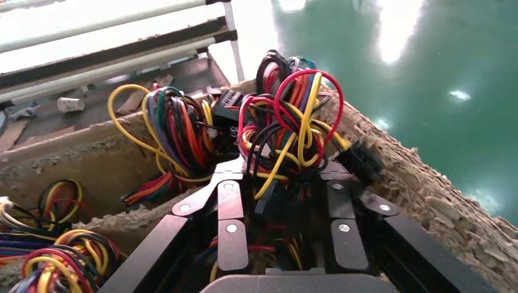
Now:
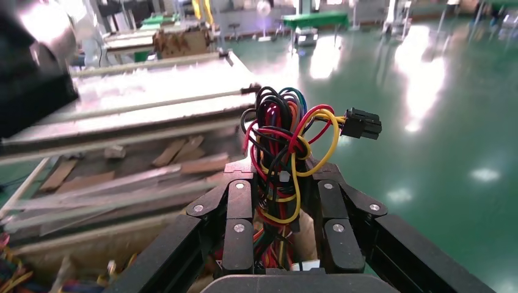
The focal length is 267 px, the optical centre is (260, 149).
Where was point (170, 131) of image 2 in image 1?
[125, 61]
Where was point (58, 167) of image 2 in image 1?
[5, 130]
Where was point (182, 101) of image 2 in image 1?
[133, 20]
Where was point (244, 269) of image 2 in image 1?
on the gripper
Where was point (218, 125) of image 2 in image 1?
[183, 49]
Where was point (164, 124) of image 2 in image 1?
[116, 52]
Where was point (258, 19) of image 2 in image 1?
out of view
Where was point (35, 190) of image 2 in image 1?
out of view
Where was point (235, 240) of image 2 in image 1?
on the gripper
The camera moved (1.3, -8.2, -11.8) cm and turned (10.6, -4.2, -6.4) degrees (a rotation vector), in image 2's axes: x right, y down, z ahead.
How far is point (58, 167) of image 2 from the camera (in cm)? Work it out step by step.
In image 1: (5, 130)
Lens distortion: small
Corrected for the turn = (5, 130) rotated by (-10.6, 4.2, 6.4) degrees = (42, 154)
Disparity in x = 42 - 58 = -16 px
Pixels from centre = 42 - 260 = -218 px
Depth = (focal length × move right - pixels from centre × move ahead) / disparity = (267 × 1.3 - (-218) × (-11.8)) / (-16) = (347.1 - 2572.4) / (-16) = -2225.3 / (-16) = 139.1 cm
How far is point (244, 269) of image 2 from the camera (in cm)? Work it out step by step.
In image 1: it moves with the camera, so can't triangulate
Depth ≈ 7.2 cm
